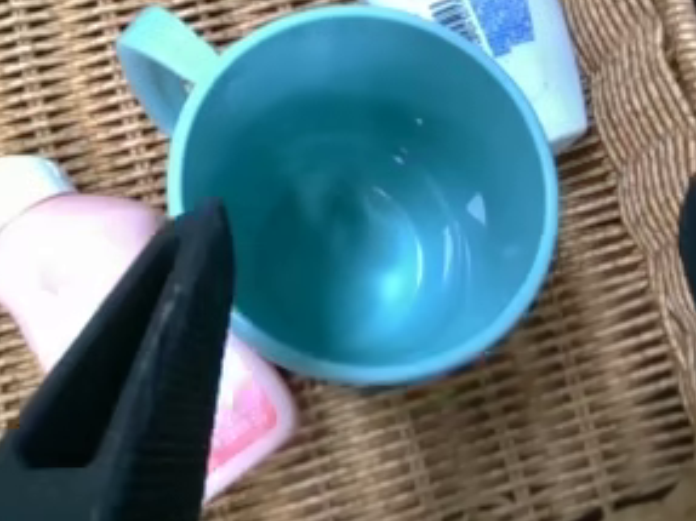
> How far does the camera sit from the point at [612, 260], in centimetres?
25.9 centimetres
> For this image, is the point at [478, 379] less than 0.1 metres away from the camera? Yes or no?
No
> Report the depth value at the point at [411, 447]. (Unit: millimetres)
248 millimetres
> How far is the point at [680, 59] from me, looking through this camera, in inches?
8.3 inches
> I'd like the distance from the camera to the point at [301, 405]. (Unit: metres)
0.248 metres
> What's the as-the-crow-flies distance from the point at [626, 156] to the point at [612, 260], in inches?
1.4 inches
